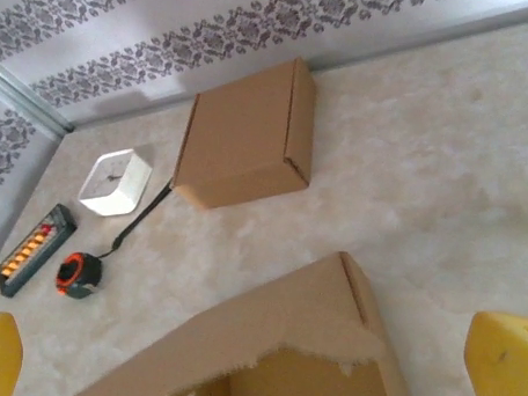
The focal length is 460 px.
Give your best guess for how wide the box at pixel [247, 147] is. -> 162 mm
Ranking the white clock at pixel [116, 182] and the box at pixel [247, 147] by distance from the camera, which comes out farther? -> The white clock
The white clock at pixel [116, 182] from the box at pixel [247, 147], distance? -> 231 mm
